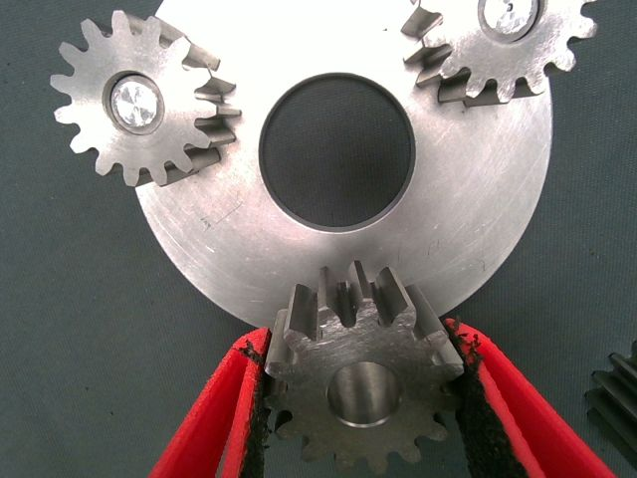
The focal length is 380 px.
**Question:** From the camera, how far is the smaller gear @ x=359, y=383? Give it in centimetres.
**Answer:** roughly 8.3 cm

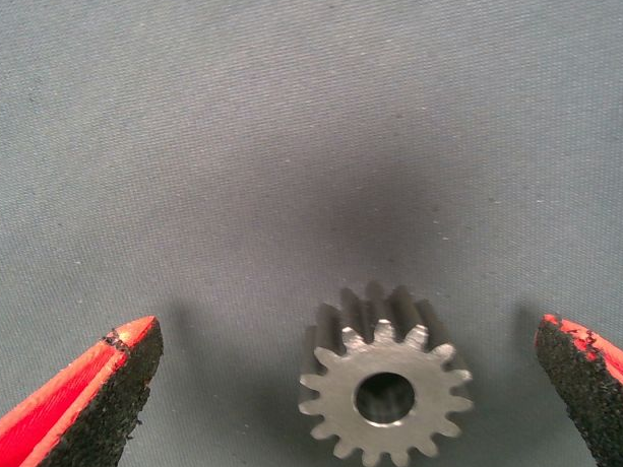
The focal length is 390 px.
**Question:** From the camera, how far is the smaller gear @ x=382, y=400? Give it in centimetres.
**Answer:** roughly 10.8 cm

